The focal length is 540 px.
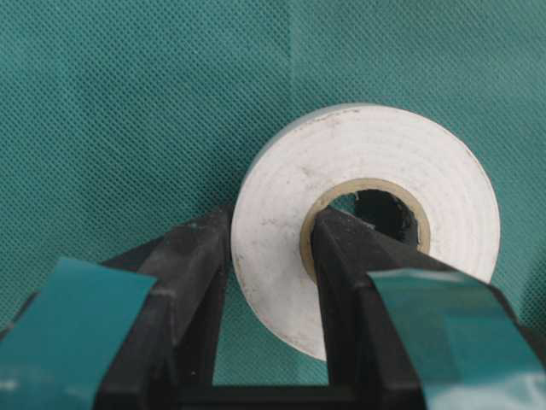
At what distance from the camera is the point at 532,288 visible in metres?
0.10

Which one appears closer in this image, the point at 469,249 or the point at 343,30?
the point at 469,249

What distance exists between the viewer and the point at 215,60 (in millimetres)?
157

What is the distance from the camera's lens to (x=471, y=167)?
0.417ft

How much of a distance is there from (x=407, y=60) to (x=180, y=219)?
0.273ft

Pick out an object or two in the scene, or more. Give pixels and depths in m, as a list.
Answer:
- white tape (281, 213): 0.129 m

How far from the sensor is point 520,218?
0.17 meters

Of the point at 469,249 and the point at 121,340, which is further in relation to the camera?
the point at 469,249

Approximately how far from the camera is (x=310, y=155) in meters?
0.13

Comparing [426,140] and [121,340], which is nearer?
[121,340]

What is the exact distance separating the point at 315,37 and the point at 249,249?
67mm

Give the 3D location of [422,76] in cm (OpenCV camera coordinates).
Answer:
(4.7, -3.7, 16.1)

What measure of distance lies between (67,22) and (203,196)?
63 mm

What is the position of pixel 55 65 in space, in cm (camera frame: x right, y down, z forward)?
(-6.0, -3.9, 15.5)

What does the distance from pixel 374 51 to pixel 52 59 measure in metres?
0.09

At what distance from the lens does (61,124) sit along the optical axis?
6.27 inches

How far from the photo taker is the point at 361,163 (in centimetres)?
12.6

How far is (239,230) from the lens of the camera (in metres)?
0.13
